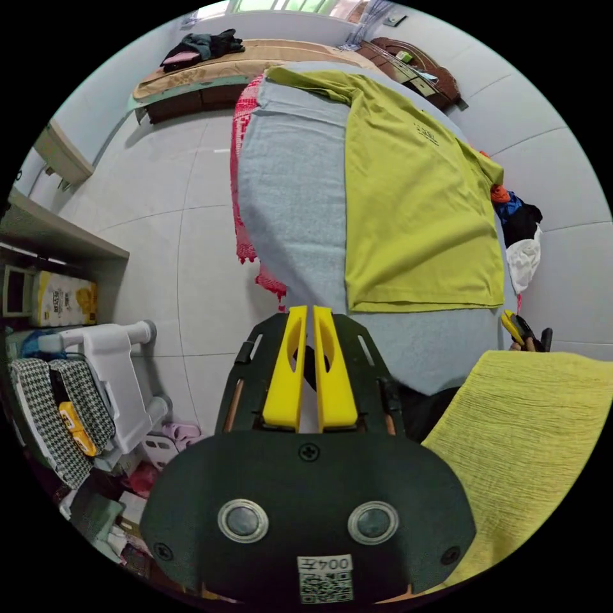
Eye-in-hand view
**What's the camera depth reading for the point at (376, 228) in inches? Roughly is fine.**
10 in.

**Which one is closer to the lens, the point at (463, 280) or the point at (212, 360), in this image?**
The point at (463, 280).

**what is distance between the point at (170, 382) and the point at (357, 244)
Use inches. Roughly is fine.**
54 in.

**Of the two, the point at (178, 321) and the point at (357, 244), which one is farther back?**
The point at (178, 321).

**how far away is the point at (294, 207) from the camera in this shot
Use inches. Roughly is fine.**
9 in.

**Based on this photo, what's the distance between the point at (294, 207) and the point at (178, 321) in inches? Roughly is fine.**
44 in.

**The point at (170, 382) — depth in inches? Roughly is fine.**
38 in.

